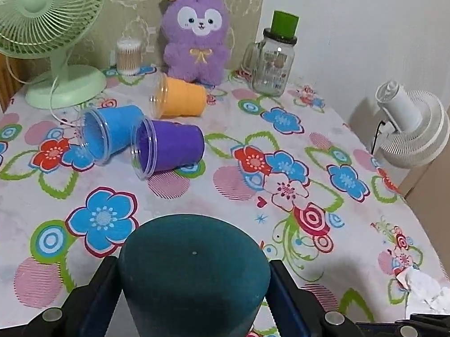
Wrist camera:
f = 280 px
**If the robot picked up the fan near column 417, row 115, which horizontal direction would it need to carry it to reach the purple cup near column 161, row 145?
(1) left (2) right**
1

**If the robot picked up the fan, which way would it have to carry it in the image to reach the floral cloth near column 283, row 171, down or up?
(1) down (2) up**
1

**For the fan to reach the blue cup near column 107, row 129, which depth direction relative to the camera is needed: farther or closer?
(1) closer (2) farther**
1

**Given the floral cloth near column 283, row 171, is the blue cup near column 107, row 129 left or right of it in the image?
(1) left (2) right**
1

**With the gripper camera view in mind, would the purple cup near column 161, row 145 be wider than 1 inch?
(1) Yes (2) No**
1

**How do I get the blue cup near column 107, row 129 to the location of the orange cup near column 174, row 97? Answer in camera directions: left/right, up/down, forward/back.
(1) 3.0 inches left; 2.7 inches up; 3.4 inches forward (2) 3.0 inches left; 2.7 inches down; 3.4 inches forward (3) 3.0 inches right; 2.7 inches down; 3.4 inches forward (4) 3.0 inches right; 2.7 inches up; 3.4 inches forward**
4

**To get to the fan, which way along the depth axis does the purple cup near column 161, row 145 move, closer to the camera or farther from it?
(1) closer (2) farther**
2

**Select farther or closer: relative to the camera, which way must the fan move to reach the floral cloth near column 283, row 171?
(1) closer (2) farther**
1

